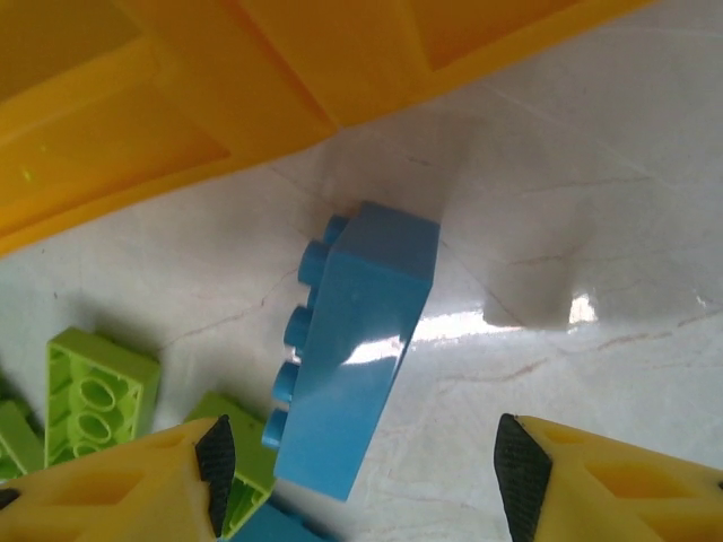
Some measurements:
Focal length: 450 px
Find the gripper displacement, left-right and up-down in the camera view, that aligns it with the orange container at pixel (226, 68). left by 17 mm, then up by 71 mm
Lining up with the blue lego at pixel (356, 344) — what's the left/right and up/down move for the gripper? left by 1 mm, then up by 22 mm
